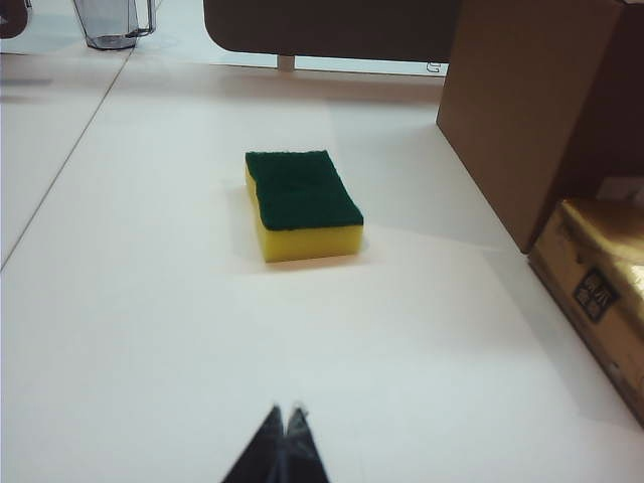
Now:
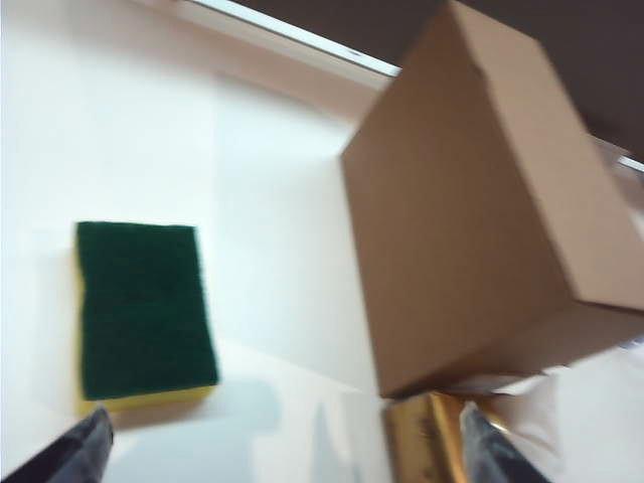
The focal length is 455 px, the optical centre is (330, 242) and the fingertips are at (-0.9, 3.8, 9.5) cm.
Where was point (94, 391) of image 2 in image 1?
[272, 225]
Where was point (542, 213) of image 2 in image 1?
out of view
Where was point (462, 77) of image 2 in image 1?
out of view
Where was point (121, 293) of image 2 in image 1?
[281, 183]
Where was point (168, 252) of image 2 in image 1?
[310, 164]
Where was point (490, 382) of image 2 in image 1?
[627, 186]
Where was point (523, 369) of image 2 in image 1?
out of view
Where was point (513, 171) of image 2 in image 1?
out of view
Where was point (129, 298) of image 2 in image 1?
[287, 185]
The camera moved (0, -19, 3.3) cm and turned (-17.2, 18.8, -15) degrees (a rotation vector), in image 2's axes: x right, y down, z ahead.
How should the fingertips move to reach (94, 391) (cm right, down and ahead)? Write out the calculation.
In image 1: (272, 225)
Lens distortion: small
With the camera's turn undone = (272, 225) rotated by (17.2, -18.8, 15) degrees = (126, 33)
Parallax in y = 33 - 391 = -358 px
Pixels from centre = 33 - 242 = -209 px
Depth = (focal length * move down - pixels from centre * move ahead) / parallax = (455 * (-19) - (-209) * 3.3) / (-358) = (-8645 - (-689.7)) / (-358) = -7955.3 / (-358) = 22.2 cm
Right of the camera = (x - centre x) * depth / focal length = (94 - 330) * 22.2 / 455 = -11.5 cm
Down from the camera = (y - centre y) * depth / focal length = (391 - 242) * 22.2 / 455 = 7.3 cm
Offset = (right, down, depth) - fingertips = (-11.5, 7.3, 22.2) - (-0.9, 3.8, 9.5) = (-10.6, 3.5, 12.7) cm
Would the fingertips close on that exact spot? no
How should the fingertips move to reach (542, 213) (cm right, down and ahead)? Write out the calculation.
In image 1: out of view, so can't triangulate
Estimated depth: about 23.1 cm
Right of the camera = (x - centre x) * depth / focal length = (542 - 330) * 23.1 / 455 = 10.8 cm
Down from the camera = (y - centre y) * depth / focal length = (213 - 242) * 23.1 / 455 = -1.5 cm
Offset = (right, down, depth) - fingertips = (10.8, -1.5, 23.1) - (-0.9, 3.8, 9.5) = (11.7, -5.3, 13.6) cm
Would the fingertips close on that exact spot? no
